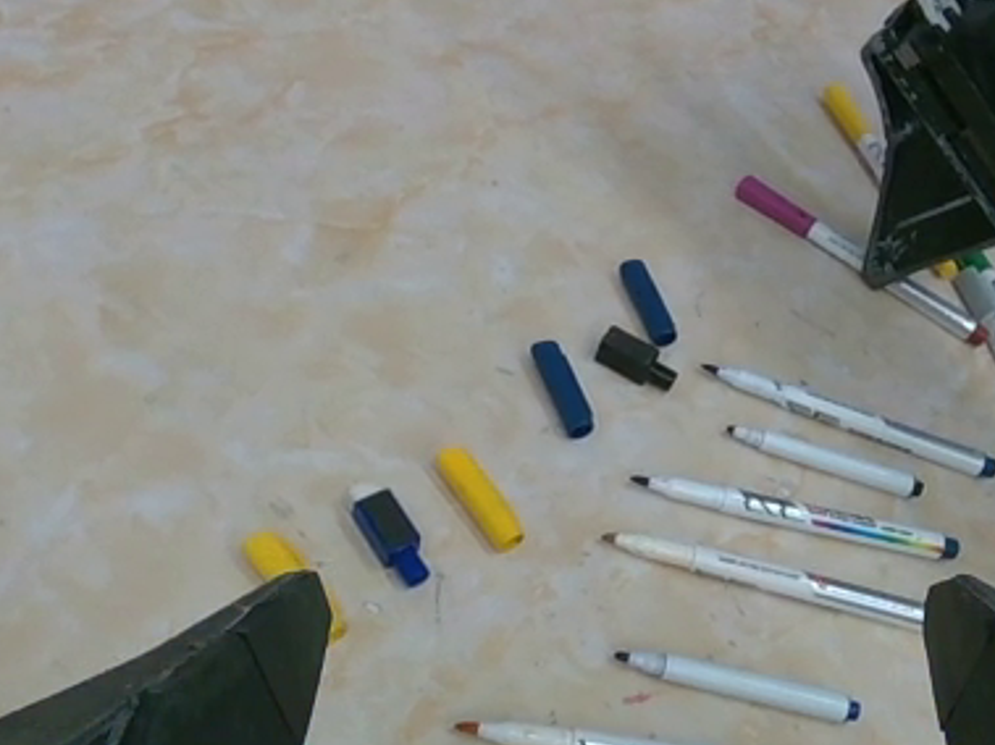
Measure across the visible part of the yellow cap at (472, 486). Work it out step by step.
Real size ≈ 4.3 cm
Endpoints: (445, 448), (514, 544)
Apparent size = sqrt((514 - 445)^2 + (544 - 448)^2) = 118 px
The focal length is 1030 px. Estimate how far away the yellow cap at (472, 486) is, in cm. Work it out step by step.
Depth = focal length * real size / apparent size = 1030 * 4.3 / 118 = 37.5 cm
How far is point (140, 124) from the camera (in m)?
0.43
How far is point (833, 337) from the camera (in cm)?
47.3
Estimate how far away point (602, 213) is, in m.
0.48
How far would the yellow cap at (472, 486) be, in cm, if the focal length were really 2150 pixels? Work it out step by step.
Depth = focal length * real size / apparent size = 2150 * 4.3 / 118 = 78.3 cm
